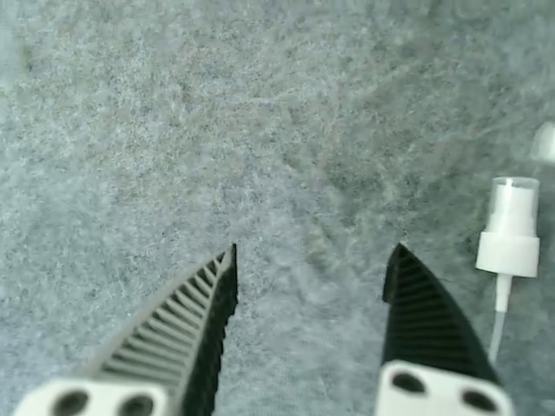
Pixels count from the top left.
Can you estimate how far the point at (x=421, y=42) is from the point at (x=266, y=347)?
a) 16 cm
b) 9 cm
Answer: a
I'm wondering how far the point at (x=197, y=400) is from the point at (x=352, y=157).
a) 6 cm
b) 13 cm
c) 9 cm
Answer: b
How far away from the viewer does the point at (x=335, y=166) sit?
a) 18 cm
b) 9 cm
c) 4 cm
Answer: a
